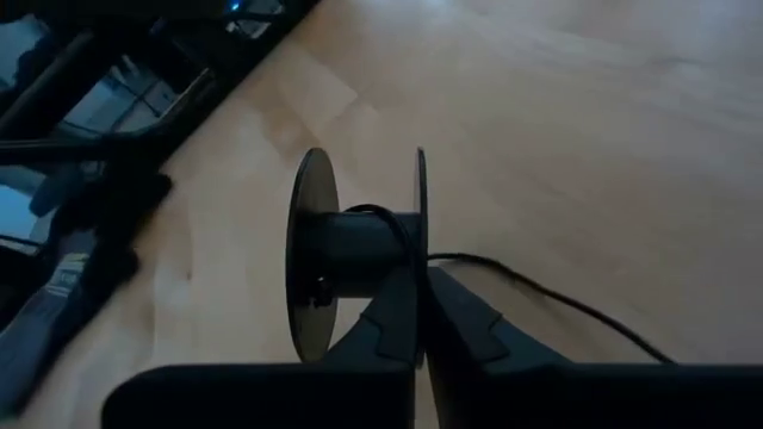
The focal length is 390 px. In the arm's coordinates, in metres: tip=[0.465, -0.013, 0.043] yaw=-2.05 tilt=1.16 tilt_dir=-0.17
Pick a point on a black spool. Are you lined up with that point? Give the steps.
Black spool: pixel (355, 248)
Spot straight below the gripper: (481, 330)
Gap right in the picture ≈ -0.013 m
Gap up in the picture ≈ 0.008 m
Picture right, in the arm's axes = (cos(yaw), sin(yaw)) = (cos(-2.05), sin(-2.05)) = (-0.461, -0.887)
Picture up, in the arm's axes = (-sin(yaw), cos(yaw)) = (0.887, -0.461)
Move = gap right × picture right + gap up × picture up = -0.013 × (-0.461, -0.887) + 0.008 × (0.887, -0.461) = (0.013, 0.008) m
Goal = tip + move = (0.465, -0.013) + (0.013, 0.008) = (0.478, -0.005) m
Distance to move = √(0.013² + 0.008²) = 0.015 m
Lined up (within 0.02 m)? 0.015 < 0.02, so yes
